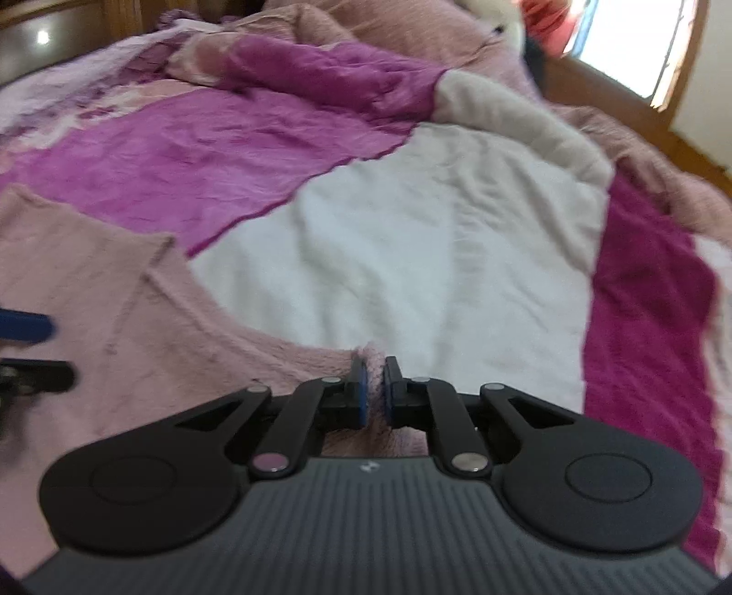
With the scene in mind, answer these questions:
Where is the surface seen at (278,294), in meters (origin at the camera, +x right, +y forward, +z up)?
(-0.058, 0.207, -0.009)

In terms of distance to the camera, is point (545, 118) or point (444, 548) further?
point (545, 118)

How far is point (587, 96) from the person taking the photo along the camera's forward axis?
59.16 inches

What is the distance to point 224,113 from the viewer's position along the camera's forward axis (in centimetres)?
42.4

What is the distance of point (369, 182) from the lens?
0.329 meters

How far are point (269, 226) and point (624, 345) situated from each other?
0.317 m

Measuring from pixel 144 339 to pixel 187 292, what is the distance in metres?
0.042

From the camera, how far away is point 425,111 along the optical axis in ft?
1.481

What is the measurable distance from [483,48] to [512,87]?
176mm

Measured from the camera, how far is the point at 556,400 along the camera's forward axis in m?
0.185

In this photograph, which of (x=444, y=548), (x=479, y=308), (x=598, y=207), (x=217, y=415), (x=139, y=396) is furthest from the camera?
(x=598, y=207)

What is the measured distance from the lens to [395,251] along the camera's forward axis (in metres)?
0.261

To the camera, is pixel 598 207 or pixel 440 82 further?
pixel 440 82

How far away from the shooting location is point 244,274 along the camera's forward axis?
21.4 cm

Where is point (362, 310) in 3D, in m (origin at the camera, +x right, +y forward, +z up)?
(-0.006, 0.208, -0.018)

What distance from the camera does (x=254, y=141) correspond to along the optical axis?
1.213 feet

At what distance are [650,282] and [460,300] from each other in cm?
24.1

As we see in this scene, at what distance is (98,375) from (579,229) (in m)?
0.435

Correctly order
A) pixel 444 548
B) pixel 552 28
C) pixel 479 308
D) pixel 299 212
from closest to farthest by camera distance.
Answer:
1. pixel 444 548
2. pixel 479 308
3. pixel 299 212
4. pixel 552 28

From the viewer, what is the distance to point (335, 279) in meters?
0.223

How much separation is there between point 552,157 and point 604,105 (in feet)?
5.924

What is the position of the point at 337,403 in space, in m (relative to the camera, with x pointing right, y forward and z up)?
(-0.009, 0.089, -0.034)

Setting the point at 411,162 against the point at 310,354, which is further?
the point at 411,162
